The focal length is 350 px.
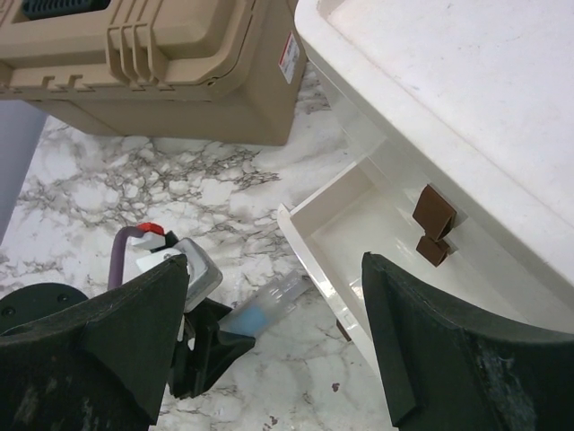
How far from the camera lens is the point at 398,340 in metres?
0.10

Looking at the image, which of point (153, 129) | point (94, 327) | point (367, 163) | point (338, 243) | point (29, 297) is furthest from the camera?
point (153, 129)

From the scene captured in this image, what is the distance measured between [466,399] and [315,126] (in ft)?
1.44

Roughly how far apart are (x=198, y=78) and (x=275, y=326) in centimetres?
27.7

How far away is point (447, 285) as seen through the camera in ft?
1.15

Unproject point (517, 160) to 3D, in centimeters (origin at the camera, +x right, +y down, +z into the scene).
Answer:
(9.4, -2.4, 14.4)

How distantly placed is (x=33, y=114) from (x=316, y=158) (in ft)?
2.18

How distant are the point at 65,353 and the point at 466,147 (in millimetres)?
152

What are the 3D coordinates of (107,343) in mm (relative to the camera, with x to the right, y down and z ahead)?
(-44, 30, 84)

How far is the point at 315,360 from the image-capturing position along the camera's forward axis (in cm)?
38.3

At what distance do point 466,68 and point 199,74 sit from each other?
0.743ft

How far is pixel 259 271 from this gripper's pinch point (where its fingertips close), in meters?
0.30

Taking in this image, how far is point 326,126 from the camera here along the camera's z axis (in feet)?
1.53

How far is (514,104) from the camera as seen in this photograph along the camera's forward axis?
15.1 cm

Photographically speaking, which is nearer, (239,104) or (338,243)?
(239,104)

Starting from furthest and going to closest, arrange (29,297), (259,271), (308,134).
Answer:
(308,134) > (259,271) > (29,297)

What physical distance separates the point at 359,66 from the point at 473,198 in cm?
8.7

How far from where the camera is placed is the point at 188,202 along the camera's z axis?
51.3 centimetres

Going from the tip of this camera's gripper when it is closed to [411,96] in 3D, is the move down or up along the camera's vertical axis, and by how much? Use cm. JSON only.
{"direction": "up", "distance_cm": 7.6}

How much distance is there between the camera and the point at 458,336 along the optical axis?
0.220ft

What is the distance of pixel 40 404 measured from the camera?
0.06 meters

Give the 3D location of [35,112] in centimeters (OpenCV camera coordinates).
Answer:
(-54.7, -22.6, 74.6)

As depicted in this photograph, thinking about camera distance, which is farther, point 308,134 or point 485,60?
point 308,134

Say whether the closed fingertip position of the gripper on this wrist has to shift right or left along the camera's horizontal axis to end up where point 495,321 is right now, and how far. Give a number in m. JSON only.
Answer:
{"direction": "right", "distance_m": 0.051}

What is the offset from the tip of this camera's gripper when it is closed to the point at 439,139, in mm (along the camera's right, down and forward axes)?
(70, -53, 1)

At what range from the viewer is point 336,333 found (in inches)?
15.10

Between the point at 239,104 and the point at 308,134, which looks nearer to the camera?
the point at 239,104
